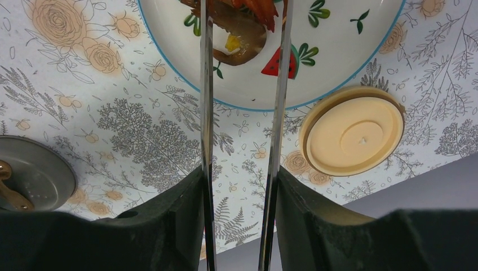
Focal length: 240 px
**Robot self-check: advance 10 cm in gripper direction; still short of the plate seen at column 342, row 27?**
yep

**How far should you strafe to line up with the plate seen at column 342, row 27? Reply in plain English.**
The side-to-side move that centers the gripper on the plate seen at column 342, row 27 is 3.5 in right.

